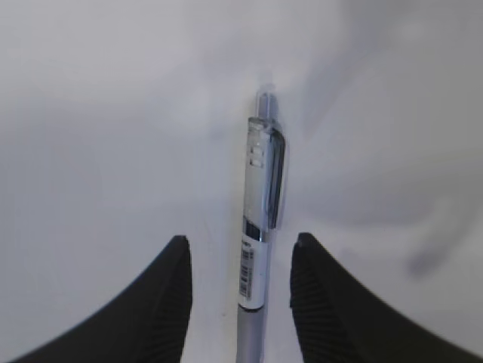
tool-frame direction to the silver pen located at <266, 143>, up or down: Up
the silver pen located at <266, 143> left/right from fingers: Right 0.011 metres
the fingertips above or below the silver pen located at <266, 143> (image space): Below
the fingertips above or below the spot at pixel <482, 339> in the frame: Above
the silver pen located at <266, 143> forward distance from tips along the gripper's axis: 0.040 metres
